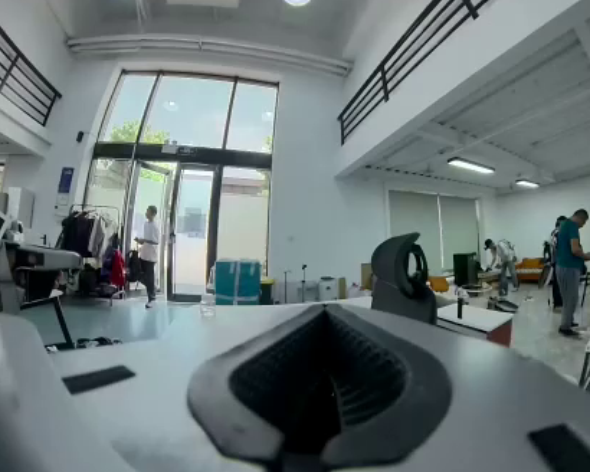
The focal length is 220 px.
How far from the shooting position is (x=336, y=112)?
3811 millimetres

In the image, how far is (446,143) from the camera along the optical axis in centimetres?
215.4

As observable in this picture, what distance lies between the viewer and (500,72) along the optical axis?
2.752ft

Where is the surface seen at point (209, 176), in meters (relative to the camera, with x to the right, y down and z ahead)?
(-1.525, -1.000, 3.670)

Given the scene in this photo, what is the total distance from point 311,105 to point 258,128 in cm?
114.0

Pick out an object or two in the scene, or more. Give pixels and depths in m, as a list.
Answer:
- chair (405, 277): 0.480 m

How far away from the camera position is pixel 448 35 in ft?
3.872

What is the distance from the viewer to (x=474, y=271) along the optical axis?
11.730 feet

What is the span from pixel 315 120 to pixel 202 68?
251.6cm

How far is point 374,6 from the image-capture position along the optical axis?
6.776 feet

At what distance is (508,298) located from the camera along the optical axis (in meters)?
3.192

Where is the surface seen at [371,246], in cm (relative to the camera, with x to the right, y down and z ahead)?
(141.5, 23.0, 390.2)

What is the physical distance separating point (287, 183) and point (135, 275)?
303.7 cm

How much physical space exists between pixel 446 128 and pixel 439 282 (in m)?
3.107

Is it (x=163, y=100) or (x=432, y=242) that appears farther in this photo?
(x=432, y=242)

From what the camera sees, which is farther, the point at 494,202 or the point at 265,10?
the point at 494,202

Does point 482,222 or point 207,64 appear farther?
point 482,222

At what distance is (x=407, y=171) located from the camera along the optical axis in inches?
156.55
